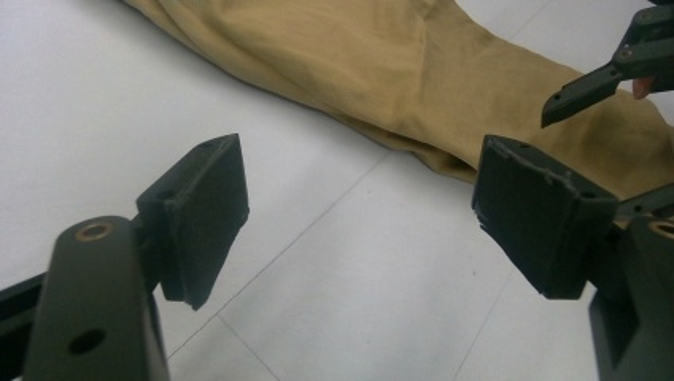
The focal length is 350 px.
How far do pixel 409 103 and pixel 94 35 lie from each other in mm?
186

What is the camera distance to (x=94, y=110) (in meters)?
0.17

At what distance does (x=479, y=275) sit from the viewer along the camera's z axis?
176 mm

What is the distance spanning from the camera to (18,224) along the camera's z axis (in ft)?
0.46

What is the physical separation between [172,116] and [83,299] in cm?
14.7

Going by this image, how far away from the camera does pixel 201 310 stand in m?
0.14

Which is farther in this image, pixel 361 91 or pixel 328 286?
pixel 361 91

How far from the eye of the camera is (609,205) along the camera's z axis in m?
0.07

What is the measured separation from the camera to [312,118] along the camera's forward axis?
203 mm

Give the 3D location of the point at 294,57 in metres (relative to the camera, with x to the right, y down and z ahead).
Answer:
(-0.024, -0.074, 0.193)

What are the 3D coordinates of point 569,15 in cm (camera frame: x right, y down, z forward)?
(23.3, -17.7, 34.3)

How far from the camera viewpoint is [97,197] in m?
0.15

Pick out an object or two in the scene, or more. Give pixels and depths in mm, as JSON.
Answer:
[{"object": "cloth", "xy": [382, 64], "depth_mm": 218}]

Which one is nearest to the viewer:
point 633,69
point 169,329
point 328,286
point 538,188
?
point 538,188

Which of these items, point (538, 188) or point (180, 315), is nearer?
point (538, 188)

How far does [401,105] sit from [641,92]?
0.472 ft

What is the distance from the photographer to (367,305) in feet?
0.51

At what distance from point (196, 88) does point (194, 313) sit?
124 millimetres
